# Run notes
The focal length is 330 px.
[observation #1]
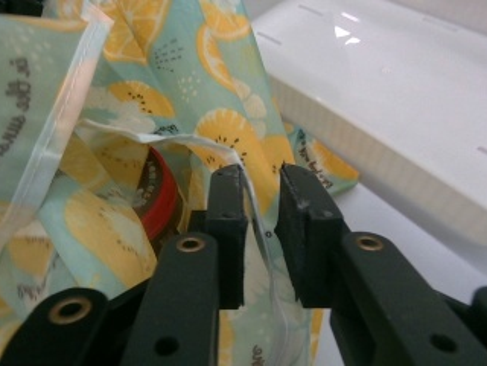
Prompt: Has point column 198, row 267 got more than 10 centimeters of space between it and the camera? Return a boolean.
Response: false

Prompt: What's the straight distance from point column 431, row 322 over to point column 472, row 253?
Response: about 18.9 centimeters

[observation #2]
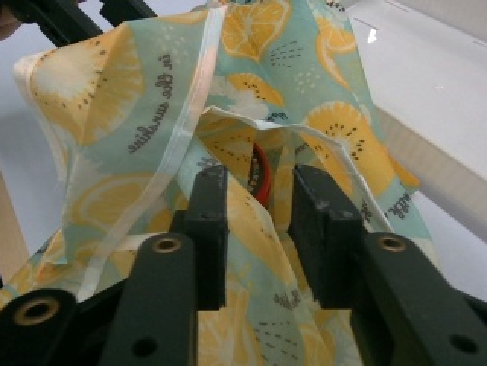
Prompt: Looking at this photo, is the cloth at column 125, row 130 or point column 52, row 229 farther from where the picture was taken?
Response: point column 52, row 229

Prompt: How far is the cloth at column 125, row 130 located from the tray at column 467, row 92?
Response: about 32.4 centimeters

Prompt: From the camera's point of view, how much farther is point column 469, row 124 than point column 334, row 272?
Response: about 21.1 centimeters

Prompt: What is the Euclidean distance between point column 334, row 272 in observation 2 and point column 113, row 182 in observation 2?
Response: about 9.5 centimeters

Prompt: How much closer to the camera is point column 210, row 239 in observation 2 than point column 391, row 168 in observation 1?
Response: 14.1 centimeters

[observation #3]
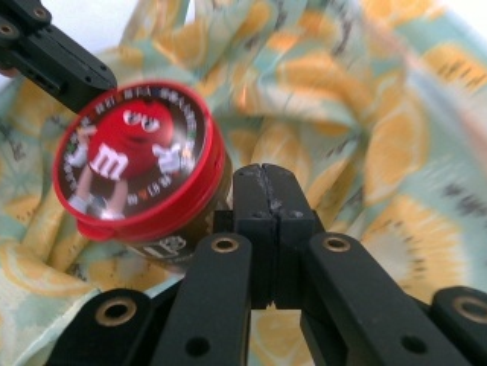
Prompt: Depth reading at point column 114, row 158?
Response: about 11.5 centimeters

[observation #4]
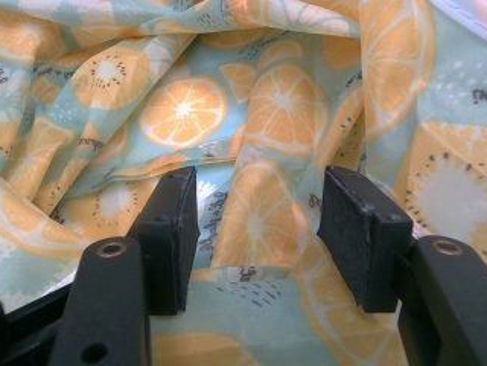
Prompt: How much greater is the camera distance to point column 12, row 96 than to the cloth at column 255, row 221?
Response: about 2.5 centimeters

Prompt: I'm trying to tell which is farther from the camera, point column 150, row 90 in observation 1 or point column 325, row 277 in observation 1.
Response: point column 150, row 90 in observation 1

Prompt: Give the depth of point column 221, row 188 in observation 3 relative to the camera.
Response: about 10.4 centimeters

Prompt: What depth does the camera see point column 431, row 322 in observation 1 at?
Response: about 5.1 centimeters

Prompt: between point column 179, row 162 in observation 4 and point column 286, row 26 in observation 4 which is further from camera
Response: point column 179, row 162 in observation 4

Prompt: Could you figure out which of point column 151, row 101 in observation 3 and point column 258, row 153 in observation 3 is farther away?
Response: point column 258, row 153 in observation 3

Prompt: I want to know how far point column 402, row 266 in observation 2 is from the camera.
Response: about 6.6 centimeters

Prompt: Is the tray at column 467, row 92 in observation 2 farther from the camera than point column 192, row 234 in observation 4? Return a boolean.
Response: true

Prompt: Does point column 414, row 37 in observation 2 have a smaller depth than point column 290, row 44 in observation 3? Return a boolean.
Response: false

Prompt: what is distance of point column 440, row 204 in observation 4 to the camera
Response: about 9.7 centimeters

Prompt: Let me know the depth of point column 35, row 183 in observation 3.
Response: about 18.0 centimeters

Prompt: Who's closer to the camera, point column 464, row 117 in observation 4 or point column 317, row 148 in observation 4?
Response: point column 464, row 117 in observation 4

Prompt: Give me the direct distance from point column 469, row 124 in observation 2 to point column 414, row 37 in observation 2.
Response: about 13.4 centimeters

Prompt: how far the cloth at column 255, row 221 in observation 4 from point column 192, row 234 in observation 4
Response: about 4.0 centimeters

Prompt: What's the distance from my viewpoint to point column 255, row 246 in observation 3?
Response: about 8.0 centimeters

